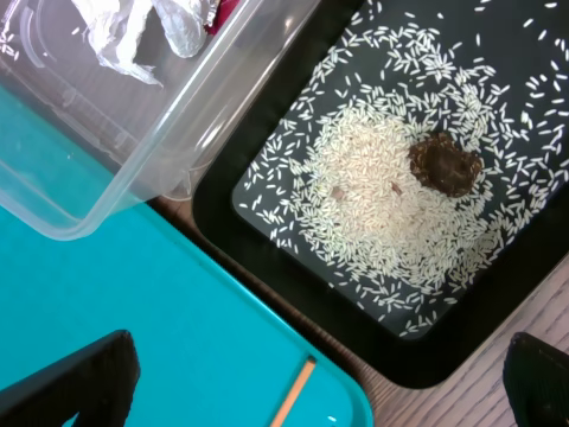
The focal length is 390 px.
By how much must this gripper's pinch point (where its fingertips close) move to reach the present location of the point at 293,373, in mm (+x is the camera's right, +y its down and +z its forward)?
(-1, 82, 187)

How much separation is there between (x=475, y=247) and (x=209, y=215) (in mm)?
174

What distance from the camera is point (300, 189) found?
10.19 inches

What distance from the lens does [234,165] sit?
0.848ft

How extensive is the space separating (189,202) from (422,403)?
22.0 cm

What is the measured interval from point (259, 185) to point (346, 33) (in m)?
0.112

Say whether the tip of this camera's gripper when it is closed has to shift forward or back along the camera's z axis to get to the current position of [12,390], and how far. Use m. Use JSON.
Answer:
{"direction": "back", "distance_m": 0.026}

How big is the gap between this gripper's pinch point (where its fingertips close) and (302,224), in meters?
0.170

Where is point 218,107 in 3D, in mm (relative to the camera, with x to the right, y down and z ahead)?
(-37, -61, 224)

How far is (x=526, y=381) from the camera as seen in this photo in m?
0.081

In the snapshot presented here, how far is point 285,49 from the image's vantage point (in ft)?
0.761

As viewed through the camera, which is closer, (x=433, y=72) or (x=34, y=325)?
(x=433, y=72)

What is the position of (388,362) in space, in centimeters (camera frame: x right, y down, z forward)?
(7.0, 10.0, 25.3)

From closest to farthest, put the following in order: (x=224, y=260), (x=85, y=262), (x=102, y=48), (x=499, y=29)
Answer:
1. (x=499, y=29)
2. (x=102, y=48)
3. (x=224, y=260)
4. (x=85, y=262)

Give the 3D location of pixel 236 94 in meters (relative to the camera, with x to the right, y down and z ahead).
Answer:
(-0.028, -0.070, 0.230)

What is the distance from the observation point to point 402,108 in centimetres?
23.4

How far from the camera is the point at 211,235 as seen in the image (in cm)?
26.0

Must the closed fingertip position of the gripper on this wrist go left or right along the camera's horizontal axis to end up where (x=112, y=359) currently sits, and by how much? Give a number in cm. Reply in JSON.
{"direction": "left", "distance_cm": 4.6}

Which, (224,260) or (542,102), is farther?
(224,260)

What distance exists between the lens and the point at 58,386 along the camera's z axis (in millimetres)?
72

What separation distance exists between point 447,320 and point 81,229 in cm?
22.1

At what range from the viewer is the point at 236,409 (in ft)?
0.971

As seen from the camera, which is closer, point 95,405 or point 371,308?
point 95,405

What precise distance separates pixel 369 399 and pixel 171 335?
154 mm

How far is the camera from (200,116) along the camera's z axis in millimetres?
209

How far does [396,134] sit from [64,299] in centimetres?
27.7

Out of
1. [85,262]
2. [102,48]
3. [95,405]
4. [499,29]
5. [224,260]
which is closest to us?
[95,405]
